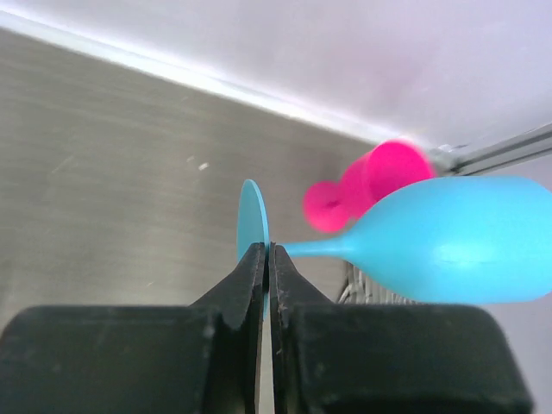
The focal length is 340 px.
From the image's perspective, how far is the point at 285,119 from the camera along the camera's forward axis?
0.496m

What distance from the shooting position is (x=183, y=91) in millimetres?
457

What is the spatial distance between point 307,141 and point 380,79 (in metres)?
0.129

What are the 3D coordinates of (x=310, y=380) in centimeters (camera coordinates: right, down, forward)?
(0.4, 1.6, 3.1)

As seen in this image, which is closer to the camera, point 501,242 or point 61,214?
point 501,242

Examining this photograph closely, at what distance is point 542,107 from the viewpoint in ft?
1.401

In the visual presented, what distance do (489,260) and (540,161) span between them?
1.393ft

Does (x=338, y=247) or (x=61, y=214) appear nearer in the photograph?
(x=338, y=247)

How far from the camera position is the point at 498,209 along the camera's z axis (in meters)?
0.173

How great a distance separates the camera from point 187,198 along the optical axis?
43.5cm

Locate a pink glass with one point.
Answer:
(371,182)

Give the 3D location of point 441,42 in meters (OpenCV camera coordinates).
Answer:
(0.179, -0.177, 0.353)

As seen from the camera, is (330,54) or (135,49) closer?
(330,54)

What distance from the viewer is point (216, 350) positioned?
0.039 metres

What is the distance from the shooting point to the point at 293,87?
0.474 metres

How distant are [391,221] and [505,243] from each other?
55 millimetres

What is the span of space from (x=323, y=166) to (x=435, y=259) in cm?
34.2

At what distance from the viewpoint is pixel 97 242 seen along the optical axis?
396 mm
